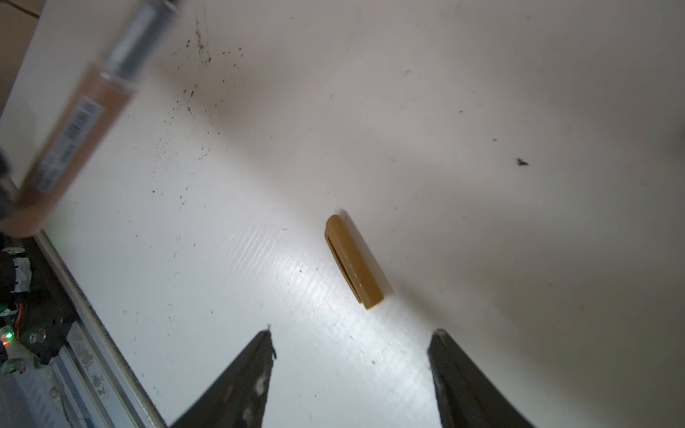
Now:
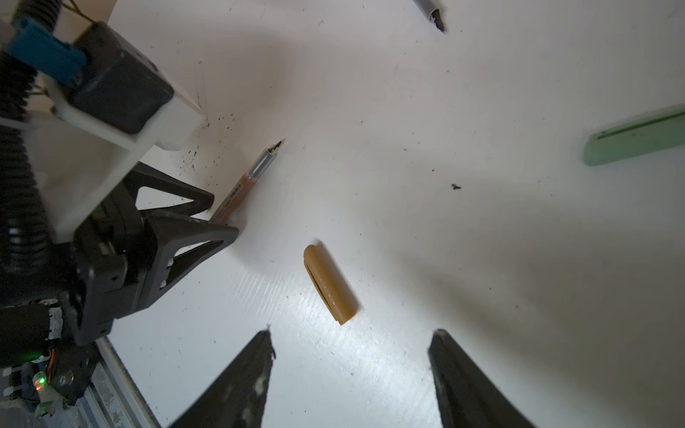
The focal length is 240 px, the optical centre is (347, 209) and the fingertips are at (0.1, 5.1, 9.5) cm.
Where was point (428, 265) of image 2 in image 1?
[477, 251]
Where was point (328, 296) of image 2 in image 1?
[354, 276]
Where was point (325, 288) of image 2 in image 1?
[350, 267]
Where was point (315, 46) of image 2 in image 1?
out of view
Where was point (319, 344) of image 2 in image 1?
[336, 326]
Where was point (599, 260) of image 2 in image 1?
out of view
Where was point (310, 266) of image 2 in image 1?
[333, 239]
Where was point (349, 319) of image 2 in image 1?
[375, 303]
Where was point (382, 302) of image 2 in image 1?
[416, 287]
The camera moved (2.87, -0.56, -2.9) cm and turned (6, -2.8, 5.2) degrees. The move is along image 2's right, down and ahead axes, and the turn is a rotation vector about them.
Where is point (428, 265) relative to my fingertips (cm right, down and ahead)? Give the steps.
In image 1: (477, 251)
Lens distortion: small
Corrected for the turn = (477, 251) rotated by (-6, 2.8, -5.2) degrees = (500, 266)
Disparity in x = 500 - 428 = 72 px
Pixels from centre = 500 - 347 = 153 px
Depth = (focal length · move right - pixels from centre · move ahead) / disparity = (240 · 2.87 - 153 · (-2.9)) / 72 = (688.8 - (-443.7)) / 72 = 1132.5 / 72 = 15.7 cm
Right of the camera ≈ 5.3 cm
Down from the camera ≈ 3.4 cm
Offset = (right, down, depth) - fingertips = (5.3, 3.4, 15.7) - (0.1, 5.1, 9.5) = (5.2, -1.7, 6.2) cm
Would the fingertips close on that exact spot? no
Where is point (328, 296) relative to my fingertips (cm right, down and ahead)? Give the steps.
In image 1: (354, 276)
Lens distortion: small
Corrected for the turn = (354, 276) rotated by (-6, 2.8, -5.2) degrees = (374, 303)
Disparity in x = 374 - 328 = 46 px
Pixels from centre = 374 - 347 = 27 px
Depth = (focal length · move right - pixels from centre · move ahead) / disparity = (240 · 2.87 - 27 · (-2.9)) / 46 = (688.8 - (-78.3)) / 46 = 767.1 / 46 = 16.7 cm
Right of the camera ≈ -1.3 cm
Down from the camera ≈ 5.7 cm
Offset = (right, down, depth) - fingertips = (-1.3, 5.7, 16.7) - (0.1, 5.1, 9.5) = (-1.4, 0.6, 7.2) cm
Would the fingertips close on that exact spot? no
